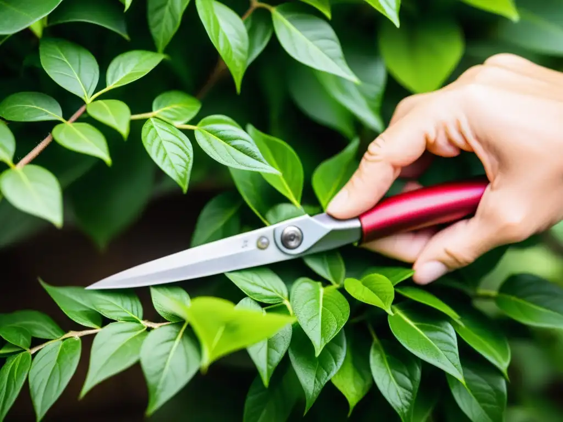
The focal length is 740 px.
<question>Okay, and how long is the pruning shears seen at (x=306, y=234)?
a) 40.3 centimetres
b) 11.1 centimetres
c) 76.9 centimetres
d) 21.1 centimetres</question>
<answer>d)</answer>
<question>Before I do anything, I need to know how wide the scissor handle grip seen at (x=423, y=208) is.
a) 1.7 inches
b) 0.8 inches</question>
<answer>b)</answer>
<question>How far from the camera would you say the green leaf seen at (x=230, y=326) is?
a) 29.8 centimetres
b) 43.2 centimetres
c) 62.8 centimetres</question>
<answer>a)</answer>
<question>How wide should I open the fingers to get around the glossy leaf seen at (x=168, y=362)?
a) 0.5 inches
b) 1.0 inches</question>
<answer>b)</answer>
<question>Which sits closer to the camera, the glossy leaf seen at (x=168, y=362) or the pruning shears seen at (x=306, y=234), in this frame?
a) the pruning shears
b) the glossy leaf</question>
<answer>b)</answer>
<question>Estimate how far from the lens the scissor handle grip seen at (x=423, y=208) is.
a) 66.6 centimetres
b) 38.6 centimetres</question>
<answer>b)</answer>
